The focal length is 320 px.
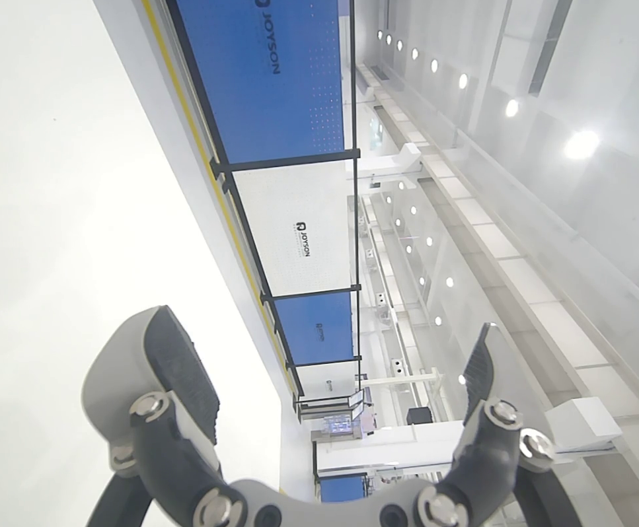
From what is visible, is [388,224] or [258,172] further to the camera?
[388,224]

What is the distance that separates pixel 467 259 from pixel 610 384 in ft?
8.640

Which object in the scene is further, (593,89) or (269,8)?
(593,89)

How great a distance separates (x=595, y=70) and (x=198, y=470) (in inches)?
200.41

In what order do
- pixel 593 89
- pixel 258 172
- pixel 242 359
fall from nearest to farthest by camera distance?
pixel 242 359, pixel 258 172, pixel 593 89

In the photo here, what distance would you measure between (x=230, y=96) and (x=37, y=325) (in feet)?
7.135

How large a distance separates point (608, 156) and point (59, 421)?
4.794 meters

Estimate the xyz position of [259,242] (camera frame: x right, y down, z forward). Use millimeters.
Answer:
(-514, -169, 2638)

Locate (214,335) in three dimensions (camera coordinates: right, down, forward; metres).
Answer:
(-0.183, 0.127, 0.510)

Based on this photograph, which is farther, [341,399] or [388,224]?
[388,224]

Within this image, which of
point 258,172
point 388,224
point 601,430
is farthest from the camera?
point 388,224

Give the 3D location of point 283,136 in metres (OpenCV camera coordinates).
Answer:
(-0.241, -0.857, 2.216)

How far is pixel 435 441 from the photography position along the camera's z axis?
375.4 cm

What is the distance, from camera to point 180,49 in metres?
1.925

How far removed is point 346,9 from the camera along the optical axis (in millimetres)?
1851

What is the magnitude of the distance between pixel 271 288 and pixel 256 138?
1.299m

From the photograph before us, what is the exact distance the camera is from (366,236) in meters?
7.351

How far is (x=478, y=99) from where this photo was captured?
523.8cm

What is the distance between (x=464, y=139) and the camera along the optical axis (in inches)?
222.78

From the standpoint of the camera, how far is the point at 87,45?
0.324m

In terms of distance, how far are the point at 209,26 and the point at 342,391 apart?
3.654 meters

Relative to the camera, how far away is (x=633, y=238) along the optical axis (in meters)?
3.075

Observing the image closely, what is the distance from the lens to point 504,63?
15.353ft
